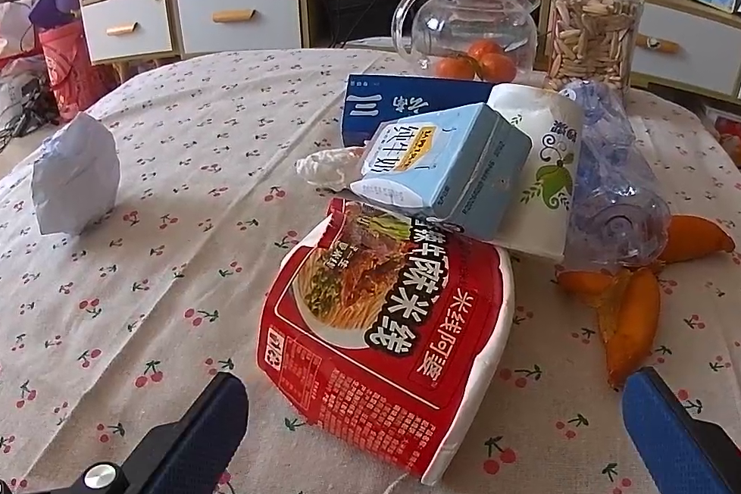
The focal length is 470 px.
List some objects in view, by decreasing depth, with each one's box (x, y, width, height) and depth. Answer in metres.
red tomato: [478, 52, 39, 31], 0.464 m
red tomato: [433, 56, 42, 24], 0.456 m
dark blue box: [341, 73, 151, 73], 0.305 m
crumpled white plastic bag: [295, 147, 69, 45], 0.298 m
orange sweet potato: [658, 214, 77, 50], 0.258 m
crumpled white plastic bag: [32, 112, 88, 123], 0.241 m
orange sweet potato: [556, 270, 59, 37], 0.230 m
clear plastic bottle: [561, 81, 110, 189], 0.220 m
orange sweet potato: [599, 269, 62, 120], 0.201 m
light blue milk carton: [351, 103, 180, 137], 0.184 m
red instant noodle package: [257, 199, 257, 285], 0.165 m

